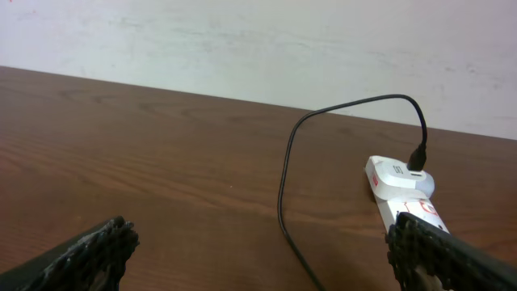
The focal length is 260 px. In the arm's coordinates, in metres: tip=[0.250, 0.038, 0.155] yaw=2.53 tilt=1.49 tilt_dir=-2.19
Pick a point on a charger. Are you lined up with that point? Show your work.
Charger: at (401, 179)
Going straight down, the gripper lands: below the picture
Offset right in the picture ≈ 0.183 m
Offset up in the picture ≈ 0.193 m
Picture right, in the arm's axes = (cos(yaw), sin(yaw)) = (cos(2.53), sin(2.53)) = (-0.819, 0.574)
Picture up, in the arm's axes = (-sin(yaw), cos(yaw)) = (-0.574, -0.819)
Move = offset right * picture right + offset up * picture up = 0.183 * (-0.819, 0.574) + 0.193 * (-0.574, -0.819) = (-0.261, -0.053) m
Goal = tip + move = (0.250, 0.038) + (-0.261, -0.053) = (-0.011, -0.015) m
Distance to move = sqrt((-0.261)^2 + (-0.053)^2) = 0.266 m
Lined up (within 0.02 m)? 0.266 >= 0.02, so no
